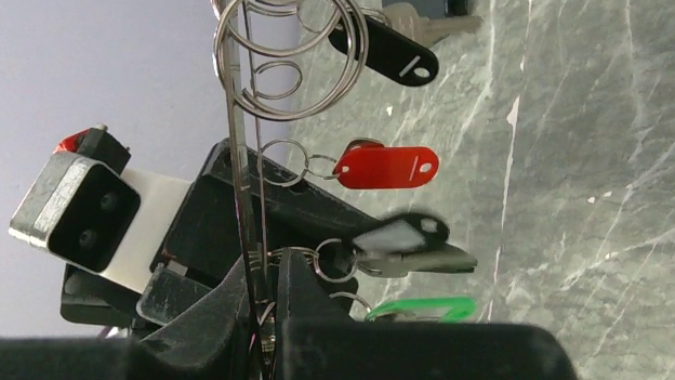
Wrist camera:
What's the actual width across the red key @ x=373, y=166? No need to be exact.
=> approximately 0.02 meters
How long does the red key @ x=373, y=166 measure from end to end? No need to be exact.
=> approximately 0.05 meters
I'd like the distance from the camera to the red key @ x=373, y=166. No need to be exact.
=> approximately 0.21 meters
